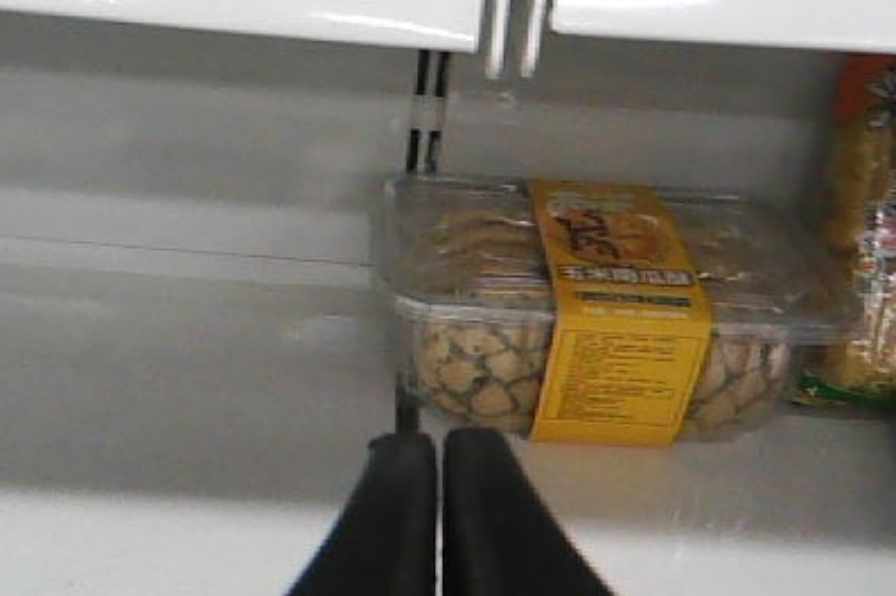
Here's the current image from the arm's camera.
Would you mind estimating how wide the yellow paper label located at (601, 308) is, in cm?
7.5cm
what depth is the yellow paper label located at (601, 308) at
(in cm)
52.6cm
